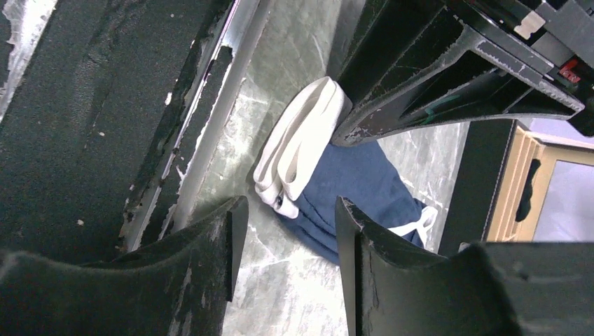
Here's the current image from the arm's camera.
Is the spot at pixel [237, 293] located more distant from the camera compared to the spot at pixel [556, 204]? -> no
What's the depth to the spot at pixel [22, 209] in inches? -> around 3.7 inches
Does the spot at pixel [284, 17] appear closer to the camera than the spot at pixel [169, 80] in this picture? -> no
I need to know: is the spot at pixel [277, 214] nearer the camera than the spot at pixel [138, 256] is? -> no
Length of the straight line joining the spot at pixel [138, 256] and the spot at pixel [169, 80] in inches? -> around 2.7 inches
